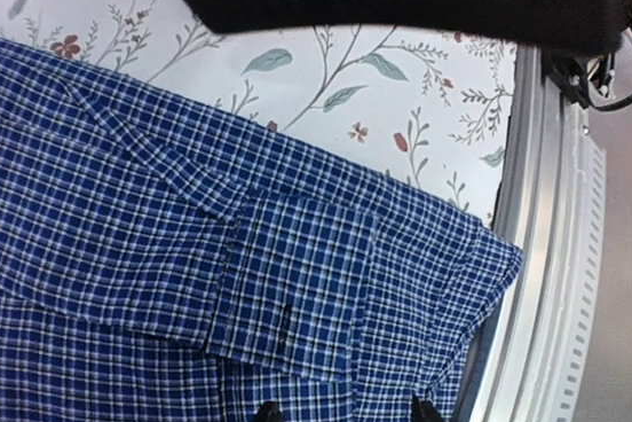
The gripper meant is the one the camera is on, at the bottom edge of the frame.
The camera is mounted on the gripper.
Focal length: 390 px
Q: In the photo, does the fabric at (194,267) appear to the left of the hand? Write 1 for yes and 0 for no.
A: 1
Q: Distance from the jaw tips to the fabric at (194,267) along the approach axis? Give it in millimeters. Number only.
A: 47
